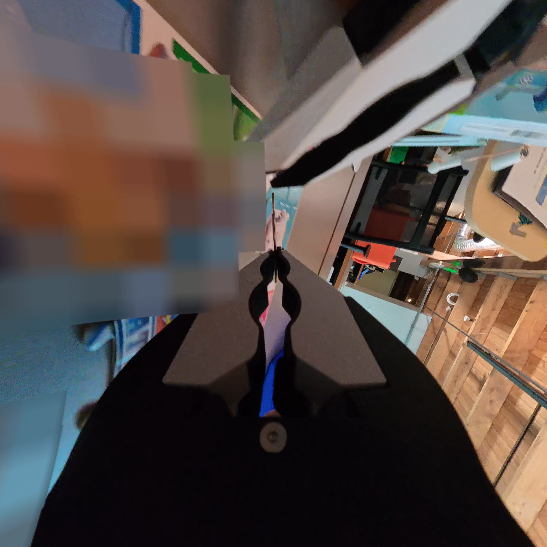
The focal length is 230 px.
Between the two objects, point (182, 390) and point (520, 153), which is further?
point (520, 153)

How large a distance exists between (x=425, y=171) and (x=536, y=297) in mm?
3863

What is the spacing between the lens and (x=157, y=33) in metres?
0.07

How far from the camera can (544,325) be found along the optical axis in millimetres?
3355

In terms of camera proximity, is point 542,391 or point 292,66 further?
point 542,391

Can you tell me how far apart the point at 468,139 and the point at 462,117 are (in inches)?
4.30

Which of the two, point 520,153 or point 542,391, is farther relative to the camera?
point 542,391

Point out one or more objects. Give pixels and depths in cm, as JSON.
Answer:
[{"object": "table edge stand black frames", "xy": [420, 207], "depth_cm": 121.1}, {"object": "wooden floor", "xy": [516, 340], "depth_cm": 349.0}]

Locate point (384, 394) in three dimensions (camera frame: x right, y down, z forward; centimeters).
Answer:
(2.9, 3.2, 6.1)

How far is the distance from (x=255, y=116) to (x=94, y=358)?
12.7 cm

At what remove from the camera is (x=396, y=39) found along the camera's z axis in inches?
2.40

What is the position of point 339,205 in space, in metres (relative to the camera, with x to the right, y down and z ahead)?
(0.113, -0.117, 0.402)

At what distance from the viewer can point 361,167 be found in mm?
468

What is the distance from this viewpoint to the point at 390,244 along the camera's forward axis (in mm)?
1268

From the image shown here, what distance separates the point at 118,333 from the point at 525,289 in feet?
19.48

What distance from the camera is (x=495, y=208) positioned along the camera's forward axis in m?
0.28

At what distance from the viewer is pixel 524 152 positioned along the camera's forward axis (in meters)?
0.24

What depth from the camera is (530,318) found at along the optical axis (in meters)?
3.42
